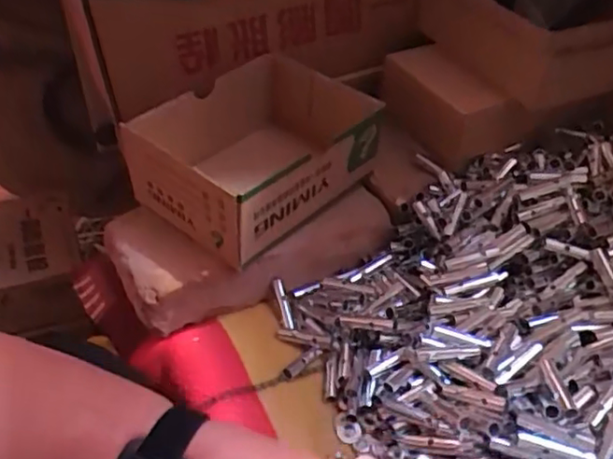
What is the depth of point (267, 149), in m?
0.491
